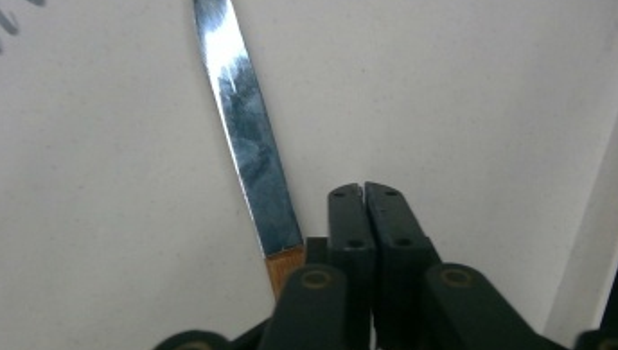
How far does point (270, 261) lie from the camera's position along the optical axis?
12.3 cm

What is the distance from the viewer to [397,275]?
7.4 cm

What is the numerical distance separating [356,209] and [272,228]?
0.136 ft

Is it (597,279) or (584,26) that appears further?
(584,26)

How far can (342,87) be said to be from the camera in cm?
14.4

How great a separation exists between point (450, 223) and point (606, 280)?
5.8cm

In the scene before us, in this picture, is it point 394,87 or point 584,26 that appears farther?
point 584,26

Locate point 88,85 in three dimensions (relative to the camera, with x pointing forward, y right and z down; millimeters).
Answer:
(131, -71, -29)

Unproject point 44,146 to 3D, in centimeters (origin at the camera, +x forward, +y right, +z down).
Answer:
(12.5, -8.2, -0.9)

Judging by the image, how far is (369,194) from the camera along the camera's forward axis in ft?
0.321

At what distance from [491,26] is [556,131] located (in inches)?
2.01

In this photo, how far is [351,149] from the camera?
5.48 inches

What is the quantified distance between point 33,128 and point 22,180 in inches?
0.65

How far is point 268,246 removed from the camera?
4.91 inches

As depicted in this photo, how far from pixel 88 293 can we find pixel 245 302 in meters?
0.046

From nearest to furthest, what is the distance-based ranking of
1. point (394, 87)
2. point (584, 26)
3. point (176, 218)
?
point (176, 218), point (394, 87), point (584, 26)

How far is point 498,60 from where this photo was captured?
0.156 metres

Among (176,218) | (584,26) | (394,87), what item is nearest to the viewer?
(176,218)

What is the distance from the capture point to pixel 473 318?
5.8cm

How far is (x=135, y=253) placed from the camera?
122mm

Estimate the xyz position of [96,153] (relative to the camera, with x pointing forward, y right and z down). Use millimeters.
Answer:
(127, -67, -7)

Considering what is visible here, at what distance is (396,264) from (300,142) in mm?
72
